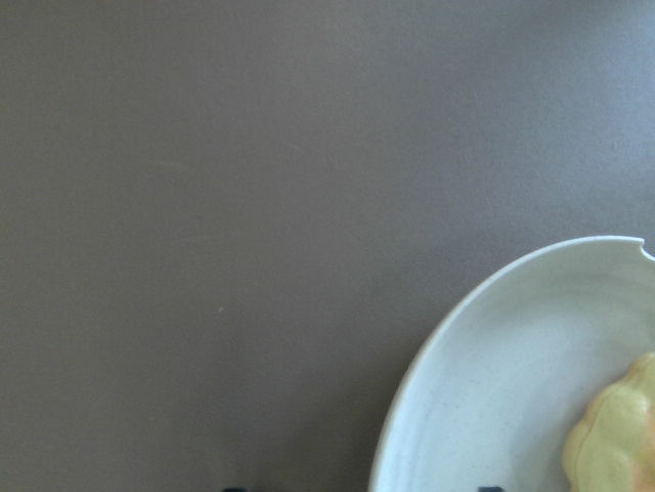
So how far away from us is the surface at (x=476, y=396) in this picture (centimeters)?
The surface at (x=476, y=396) sits about 18.4 cm away.

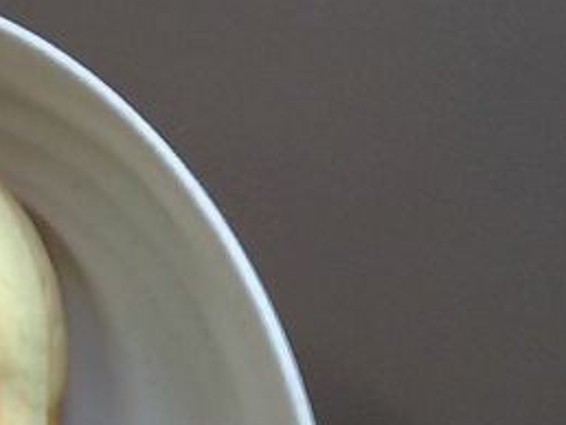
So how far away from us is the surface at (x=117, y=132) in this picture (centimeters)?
The surface at (x=117, y=132) sits about 17.4 cm away.

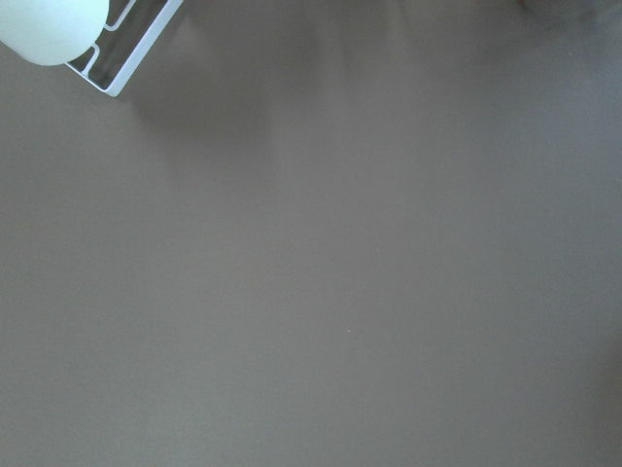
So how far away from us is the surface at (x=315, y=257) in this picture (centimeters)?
The surface at (x=315, y=257) sits about 35.1 cm away.

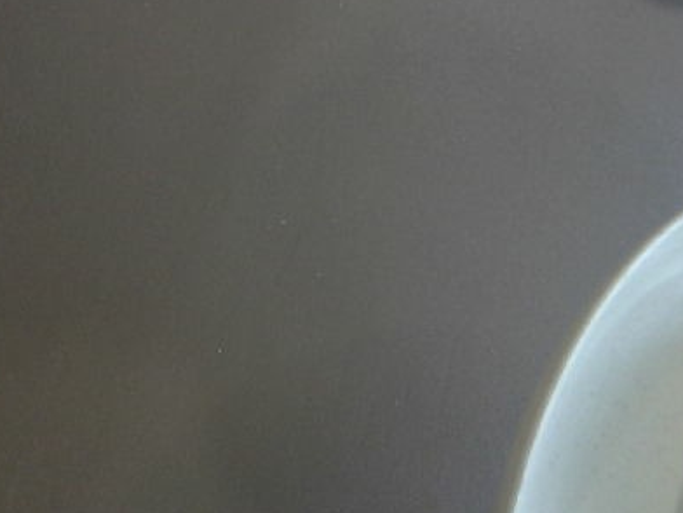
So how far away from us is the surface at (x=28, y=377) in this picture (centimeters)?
The surface at (x=28, y=377) sits about 22.9 cm away.

